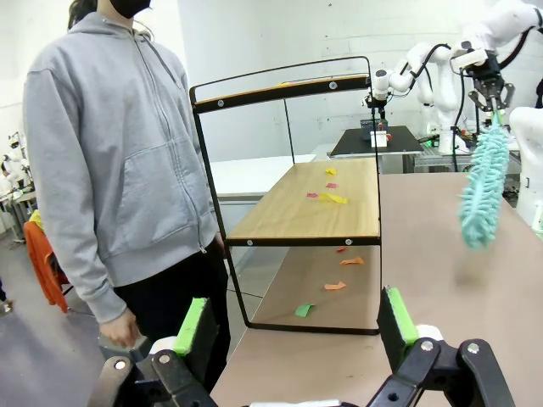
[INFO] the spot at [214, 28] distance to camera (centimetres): 206.2
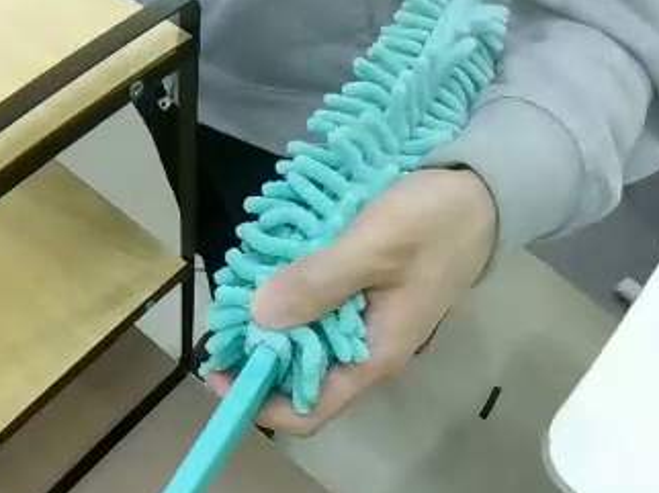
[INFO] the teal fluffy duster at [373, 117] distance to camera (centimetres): 32.1
